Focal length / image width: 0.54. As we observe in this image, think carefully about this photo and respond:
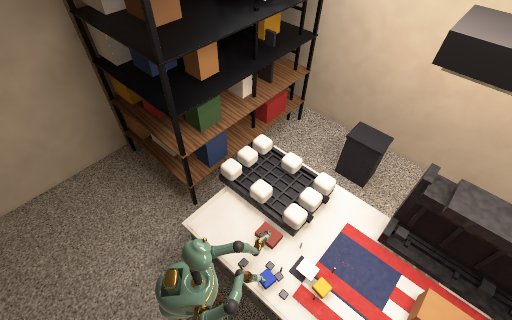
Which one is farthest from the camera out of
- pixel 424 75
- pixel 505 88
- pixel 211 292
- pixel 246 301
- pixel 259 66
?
pixel 424 75

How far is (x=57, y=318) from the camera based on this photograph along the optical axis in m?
2.42

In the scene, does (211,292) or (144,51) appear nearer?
(211,292)

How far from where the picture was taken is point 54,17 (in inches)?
98.41

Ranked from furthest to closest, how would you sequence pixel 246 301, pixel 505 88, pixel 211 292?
pixel 246 301
pixel 211 292
pixel 505 88

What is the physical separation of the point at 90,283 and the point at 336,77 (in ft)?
12.06

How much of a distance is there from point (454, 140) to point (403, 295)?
2.15m

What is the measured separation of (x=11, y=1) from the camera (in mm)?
2236

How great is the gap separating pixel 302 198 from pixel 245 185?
0.52 m

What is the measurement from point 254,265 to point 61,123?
2581mm

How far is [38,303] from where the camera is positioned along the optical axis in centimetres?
249.7

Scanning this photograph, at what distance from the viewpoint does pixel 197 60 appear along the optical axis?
2373mm

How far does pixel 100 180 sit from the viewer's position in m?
3.41

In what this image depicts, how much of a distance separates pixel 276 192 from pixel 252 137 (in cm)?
119.5

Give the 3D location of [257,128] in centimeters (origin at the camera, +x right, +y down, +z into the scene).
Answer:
(1.9, -40.0, 355.7)

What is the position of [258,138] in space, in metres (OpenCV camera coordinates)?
(0.023, -0.202, 2.632)

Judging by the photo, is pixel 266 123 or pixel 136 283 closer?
pixel 136 283

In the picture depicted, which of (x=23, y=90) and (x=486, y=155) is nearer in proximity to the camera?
(x=23, y=90)

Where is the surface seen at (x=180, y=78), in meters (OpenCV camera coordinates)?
(-0.702, -0.758, 2.607)

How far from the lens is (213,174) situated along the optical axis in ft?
11.53

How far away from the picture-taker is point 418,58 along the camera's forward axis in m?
3.00

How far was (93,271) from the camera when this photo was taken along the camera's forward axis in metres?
2.69

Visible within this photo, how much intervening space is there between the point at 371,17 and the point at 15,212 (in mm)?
4469
